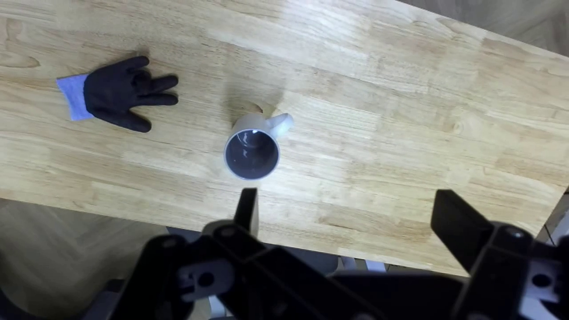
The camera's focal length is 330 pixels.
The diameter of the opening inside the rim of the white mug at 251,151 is 7.7 cm.
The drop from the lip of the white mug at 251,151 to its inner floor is 12.1 cm.
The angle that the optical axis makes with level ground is 68 deg.
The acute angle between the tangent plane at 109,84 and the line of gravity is 87 deg.
